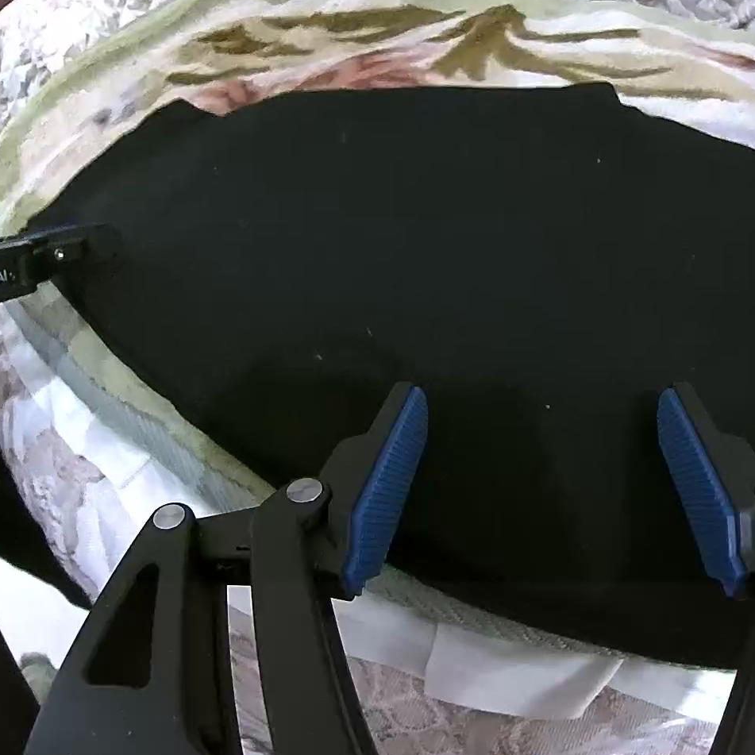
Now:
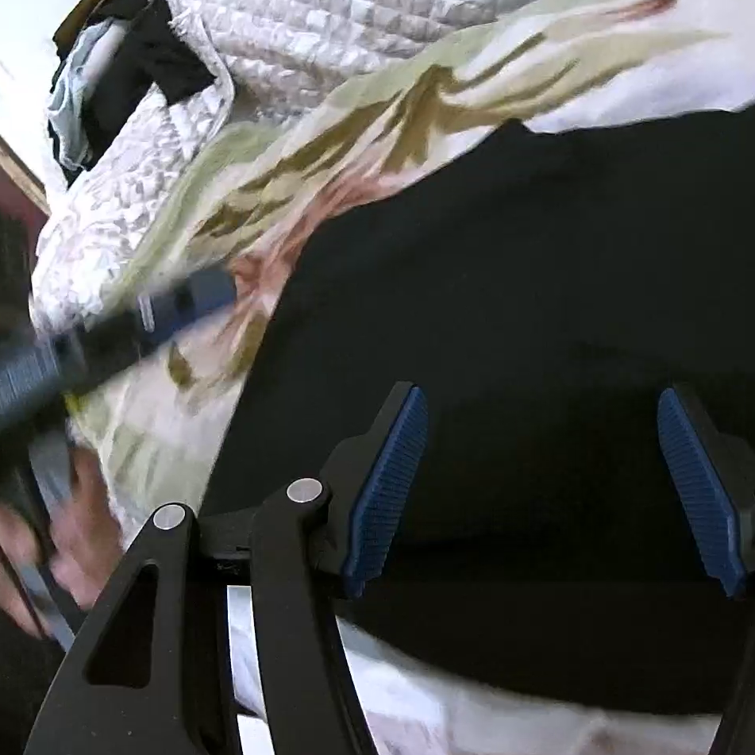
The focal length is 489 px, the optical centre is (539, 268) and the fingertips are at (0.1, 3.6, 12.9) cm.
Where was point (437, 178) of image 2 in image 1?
[506, 97]
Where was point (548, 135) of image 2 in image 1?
[637, 111]
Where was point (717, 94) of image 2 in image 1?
out of view
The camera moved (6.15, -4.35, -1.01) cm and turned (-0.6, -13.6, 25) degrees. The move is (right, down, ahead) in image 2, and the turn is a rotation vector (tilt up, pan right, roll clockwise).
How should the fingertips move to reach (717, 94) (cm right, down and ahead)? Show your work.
Match in image 1: out of view, so can't triangulate
Depth by eye ≈ 20.4 cm
Right of the camera ≈ 8.2 cm
Down from the camera ≈ -8.0 cm
From the fingertips = (right, down, depth) − fingertips = (8.2, -8.0, 20.4) − (0.1, 3.6, 12.9) = (8.1, -11.6, 7.5) cm
Is that point where the fingertips would close? no
